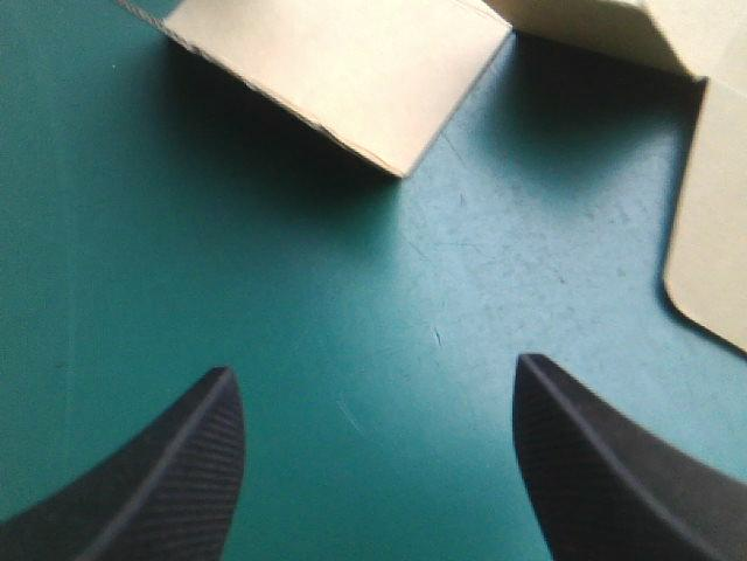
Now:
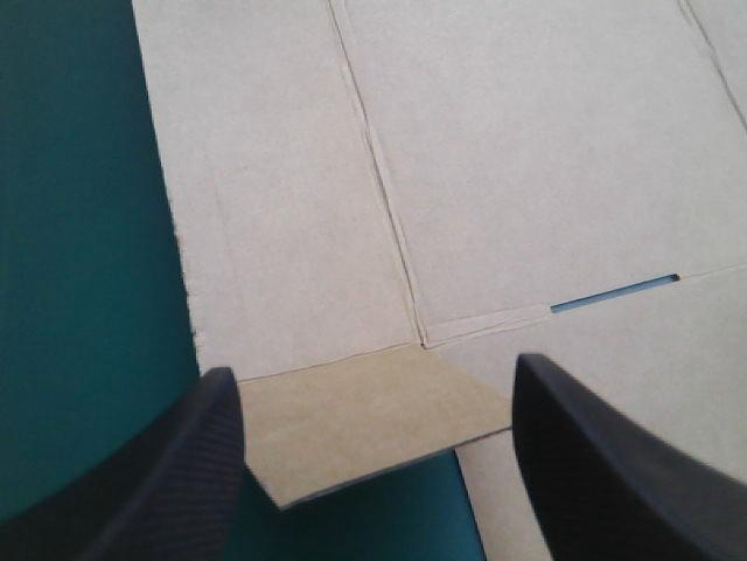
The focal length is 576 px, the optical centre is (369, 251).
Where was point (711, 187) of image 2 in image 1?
out of view
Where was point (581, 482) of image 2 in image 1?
on the gripper
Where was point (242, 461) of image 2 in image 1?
on the gripper
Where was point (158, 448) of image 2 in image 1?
on the gripper
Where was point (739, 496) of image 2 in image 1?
on the gripper
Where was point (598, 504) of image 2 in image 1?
on the gripper
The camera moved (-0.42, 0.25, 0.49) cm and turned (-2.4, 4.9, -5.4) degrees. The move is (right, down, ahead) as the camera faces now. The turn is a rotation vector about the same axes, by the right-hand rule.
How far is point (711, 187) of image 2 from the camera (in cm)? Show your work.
In image 1: out of view, so can't triangulate
Estimated depth ≈ 27.1 cm
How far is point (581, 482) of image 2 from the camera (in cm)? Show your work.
In image 1: it moves with the camera, so can't triangulate
Estimated depth ≈ 8.6 cm
